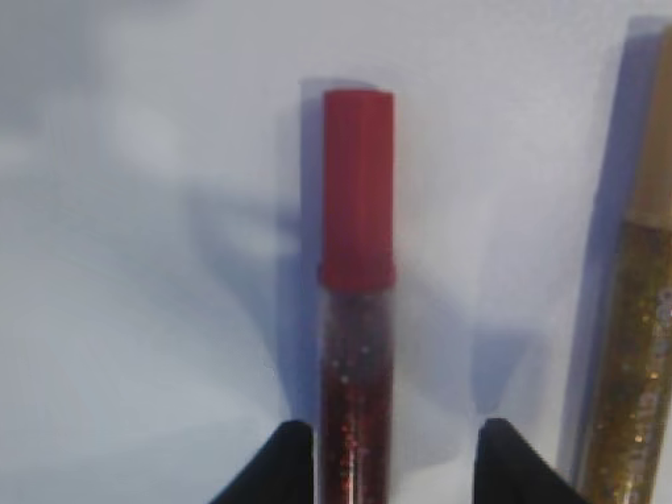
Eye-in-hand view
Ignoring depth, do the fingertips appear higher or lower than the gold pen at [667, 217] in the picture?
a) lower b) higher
a
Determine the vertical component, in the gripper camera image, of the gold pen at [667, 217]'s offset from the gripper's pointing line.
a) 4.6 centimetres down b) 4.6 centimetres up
b
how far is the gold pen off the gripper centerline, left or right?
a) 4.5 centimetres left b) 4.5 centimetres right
b
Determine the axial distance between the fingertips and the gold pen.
0.6 centimetres
